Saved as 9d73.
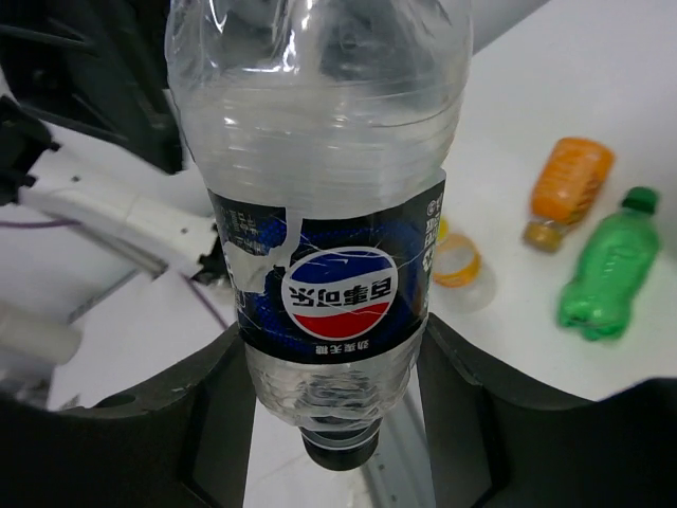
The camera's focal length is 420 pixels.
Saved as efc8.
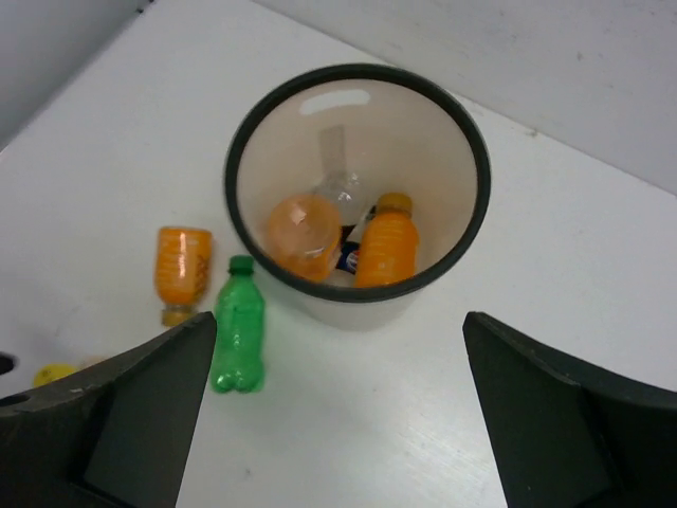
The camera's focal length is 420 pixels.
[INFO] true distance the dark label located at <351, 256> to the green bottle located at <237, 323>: 0.150 meters
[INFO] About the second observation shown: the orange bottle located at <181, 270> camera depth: 0.476 meters
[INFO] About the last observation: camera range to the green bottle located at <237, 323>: 0.472 meters
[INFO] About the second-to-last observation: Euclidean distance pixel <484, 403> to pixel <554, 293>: 0.413 meters
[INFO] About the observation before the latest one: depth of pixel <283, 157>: 0.076 meters
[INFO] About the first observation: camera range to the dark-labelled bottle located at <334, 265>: 0.088 meters
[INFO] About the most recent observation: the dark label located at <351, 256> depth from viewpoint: 0.467 meters
